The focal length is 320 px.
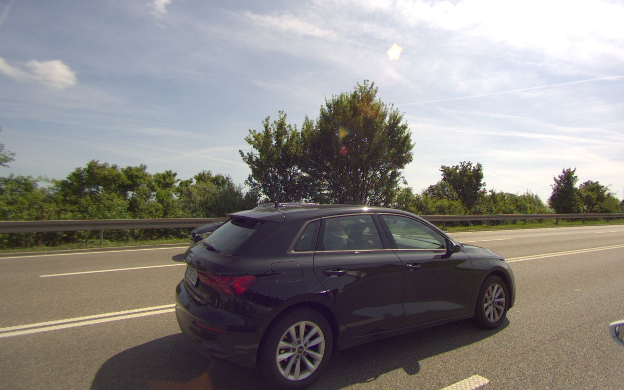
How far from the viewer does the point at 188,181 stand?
15325mm

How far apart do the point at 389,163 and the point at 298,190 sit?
249 inches

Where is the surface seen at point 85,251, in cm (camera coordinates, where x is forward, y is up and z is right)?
(893, -145, -638)

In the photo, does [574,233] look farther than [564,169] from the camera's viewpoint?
No

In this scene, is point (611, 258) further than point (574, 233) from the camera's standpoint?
No

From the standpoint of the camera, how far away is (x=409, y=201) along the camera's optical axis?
795 inches

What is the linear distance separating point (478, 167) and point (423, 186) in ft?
16.8

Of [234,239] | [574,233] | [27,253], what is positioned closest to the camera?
[234,239]

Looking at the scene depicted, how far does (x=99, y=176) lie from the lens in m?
12.9

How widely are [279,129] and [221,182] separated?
383 cm

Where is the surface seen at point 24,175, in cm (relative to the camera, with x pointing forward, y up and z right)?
(1173, 76, -1061)

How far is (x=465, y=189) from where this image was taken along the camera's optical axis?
24.1 metres

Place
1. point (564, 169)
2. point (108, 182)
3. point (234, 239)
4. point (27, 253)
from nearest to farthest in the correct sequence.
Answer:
point (234, 239) → point (27, 253) → point (108, 182) → point (564, 169)

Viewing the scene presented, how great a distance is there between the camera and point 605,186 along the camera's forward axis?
109 ft

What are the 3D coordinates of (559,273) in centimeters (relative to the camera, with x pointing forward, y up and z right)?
(672, -154, 514)

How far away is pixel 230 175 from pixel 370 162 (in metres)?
7.90

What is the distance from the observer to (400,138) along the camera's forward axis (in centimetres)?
1937

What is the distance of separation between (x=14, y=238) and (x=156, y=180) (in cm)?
515

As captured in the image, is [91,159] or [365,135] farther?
[365,135]

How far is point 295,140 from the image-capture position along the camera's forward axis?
52.9ft

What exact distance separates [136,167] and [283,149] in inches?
260

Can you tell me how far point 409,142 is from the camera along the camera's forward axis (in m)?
20.2

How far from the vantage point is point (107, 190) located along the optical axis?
1295 cm
